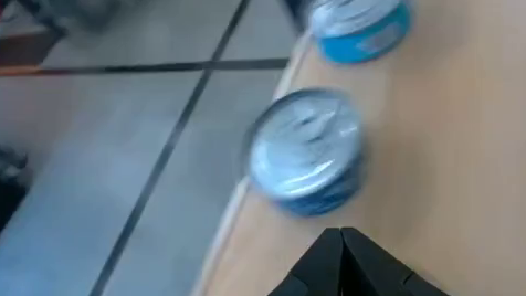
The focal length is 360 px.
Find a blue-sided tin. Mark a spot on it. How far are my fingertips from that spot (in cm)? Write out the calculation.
Where the fingertips would meet: at (343, 245), depth: about 11.0 cm
Blue-sided tin: at (306, 139), depth: about 22.8 cm
Ahead = object depth - fingertip depth = 22.8 - 11.0 = 11.8 cm
Right of the fingertips: about -1.3 cm
Down from the fingertips: about -4.7 cm
Straight-line distance = sqrt(ahead^2 + right^2 + down^2) = sqrt(11.8^2 + (-1.3)^2 + (-4.7)^2) = 12.8 cm
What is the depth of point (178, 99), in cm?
193.4
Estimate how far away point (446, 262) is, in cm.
19.3
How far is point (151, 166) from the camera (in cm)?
177.4
